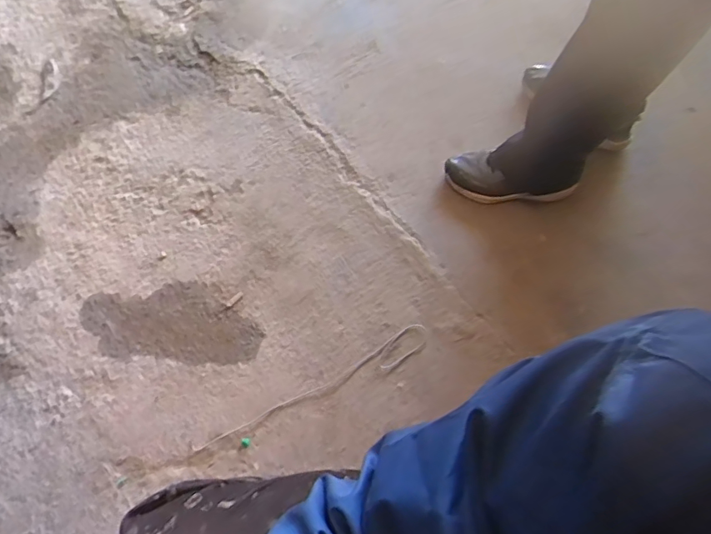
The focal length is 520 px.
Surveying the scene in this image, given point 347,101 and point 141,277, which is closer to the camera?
point 141,277

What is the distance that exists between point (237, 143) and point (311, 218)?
249mm

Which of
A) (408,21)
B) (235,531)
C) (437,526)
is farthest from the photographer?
(408,21)

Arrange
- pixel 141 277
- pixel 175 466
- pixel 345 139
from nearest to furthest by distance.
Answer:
pixel 175 466 < pixel 141 277 < pixel 345 139

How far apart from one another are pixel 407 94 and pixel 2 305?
3.457 feet

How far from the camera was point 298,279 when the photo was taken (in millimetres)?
1008

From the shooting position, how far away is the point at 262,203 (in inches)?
42.17

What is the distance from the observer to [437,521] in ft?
0.981

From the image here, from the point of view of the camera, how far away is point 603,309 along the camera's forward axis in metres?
1.288

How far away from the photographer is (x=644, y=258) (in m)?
1.169

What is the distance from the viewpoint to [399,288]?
39.13 inches

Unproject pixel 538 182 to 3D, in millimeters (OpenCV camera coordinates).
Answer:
(424, -196, 1200)

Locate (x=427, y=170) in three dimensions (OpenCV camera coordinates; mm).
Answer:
(167, -225, 1213)

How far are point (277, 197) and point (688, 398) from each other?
3.068 feet

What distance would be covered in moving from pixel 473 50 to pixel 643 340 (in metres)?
1.186

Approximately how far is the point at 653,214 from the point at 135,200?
1068 mm

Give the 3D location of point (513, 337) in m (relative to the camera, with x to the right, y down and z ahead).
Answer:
(0.301, 0.135, 0.992)

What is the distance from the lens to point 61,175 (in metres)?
1.071

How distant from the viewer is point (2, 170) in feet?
3.486

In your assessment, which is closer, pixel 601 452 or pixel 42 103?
pixel 601 452

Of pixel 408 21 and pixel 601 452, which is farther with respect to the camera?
pixel 408 21

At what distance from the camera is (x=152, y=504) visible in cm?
47.4

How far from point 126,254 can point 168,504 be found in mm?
650
